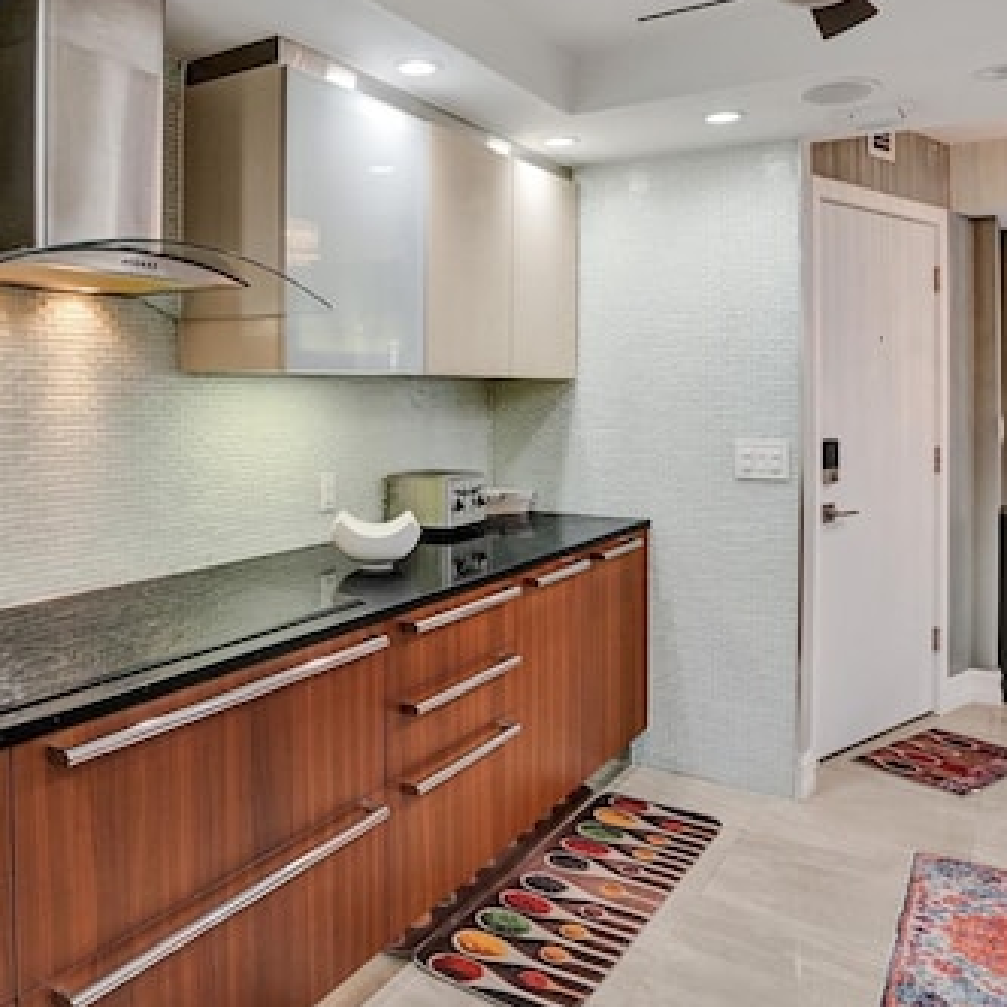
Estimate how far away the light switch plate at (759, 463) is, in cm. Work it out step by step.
Endpoints: (733, 461), (793, 461)
Actual span ≈ 20.5 cm
Span in the image = 793 - 733 = 60 px
Focal length ≈ 1000 px
Depth = focal length * actual span / span in the image = 1000 * 20.5 / 60 = 341.7 cm
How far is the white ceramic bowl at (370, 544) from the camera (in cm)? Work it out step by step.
Endpoints: (330, 539), (420, 541)
Actual span ≈ 23.6 cm
Span in the image = sqrt((420 - 330)^2 + (541 - 539)^2) = 90 px
Depth = focal length * actual span / span in the image = 1000 * 23.6 / 90 = 262.2 cm
